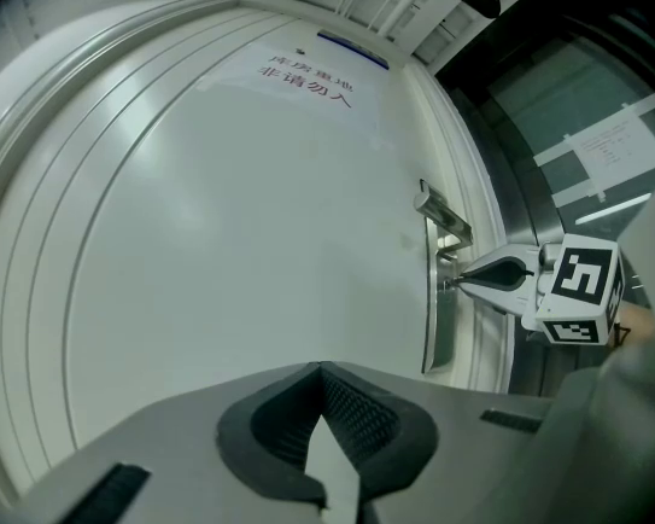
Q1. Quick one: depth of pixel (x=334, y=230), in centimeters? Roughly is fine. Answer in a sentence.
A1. In this image, the depth of pixel (x=334, y=230) is roughly 21 cm.

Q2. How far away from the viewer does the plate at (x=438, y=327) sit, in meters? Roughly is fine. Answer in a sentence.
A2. The plate at (x=438, y=327) is at a depth of 0.24 m.

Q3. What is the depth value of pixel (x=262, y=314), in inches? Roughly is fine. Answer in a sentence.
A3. From the lens, pixel (x=262, y=314) is about 6 in away.

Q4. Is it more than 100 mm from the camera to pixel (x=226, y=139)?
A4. Yes.

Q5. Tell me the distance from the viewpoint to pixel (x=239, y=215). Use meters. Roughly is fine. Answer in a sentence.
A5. Pixel (x=239, y=215) appears at a camera distance of 0.17 m.

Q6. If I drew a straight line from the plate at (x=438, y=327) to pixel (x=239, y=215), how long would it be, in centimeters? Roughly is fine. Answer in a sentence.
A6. A straight line from the plate at (x=438, y=327) to pixel (x=239, y=215) would be 30 cm long.

